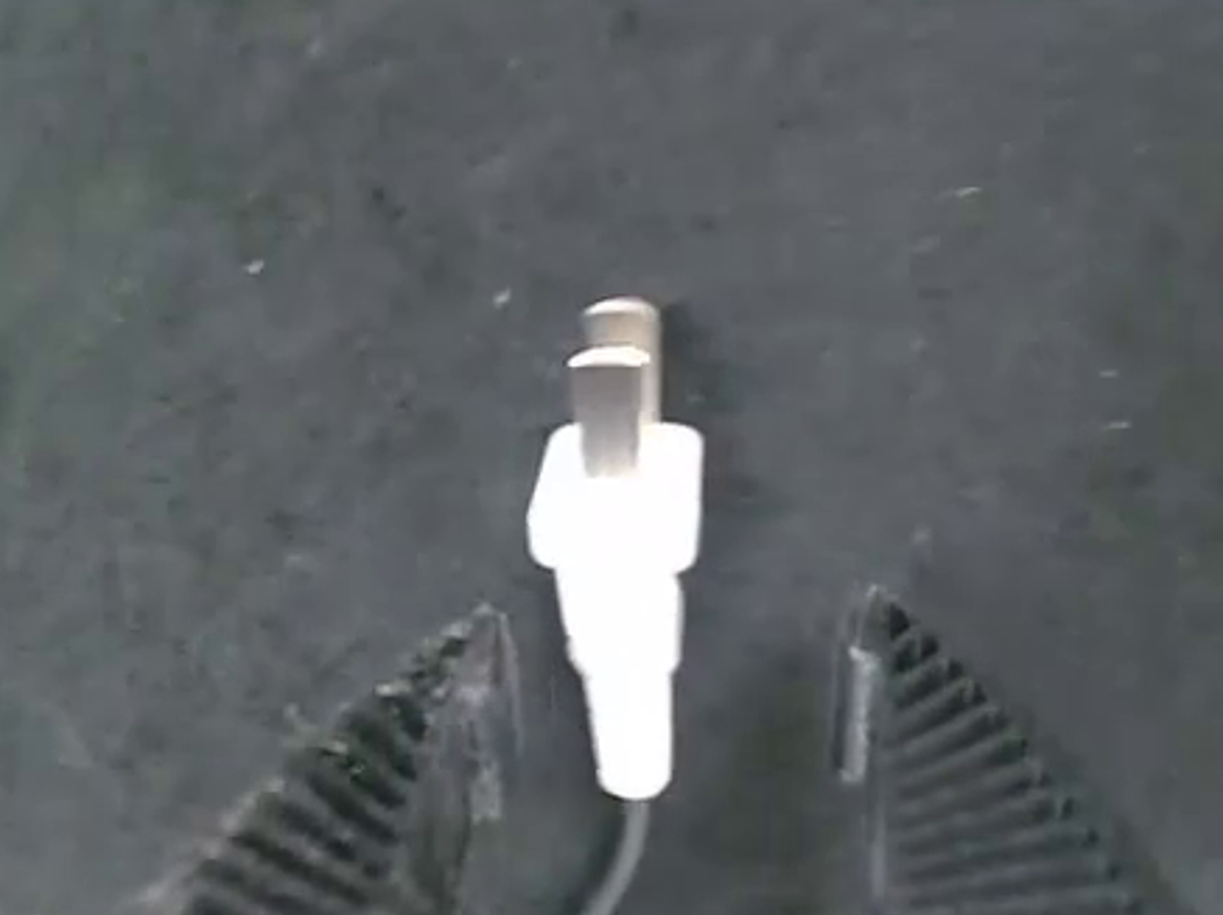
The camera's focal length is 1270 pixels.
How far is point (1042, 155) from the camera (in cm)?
13.0
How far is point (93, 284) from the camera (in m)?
0.120
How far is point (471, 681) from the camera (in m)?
0.116
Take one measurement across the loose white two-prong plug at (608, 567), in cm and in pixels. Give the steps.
Actual size: about 4.4 cm
Edge pixels: (590, 719), (640, 299)
Apparent size = sqrt((640 - 590)^2 + (719 - 299)^2) = 423 px
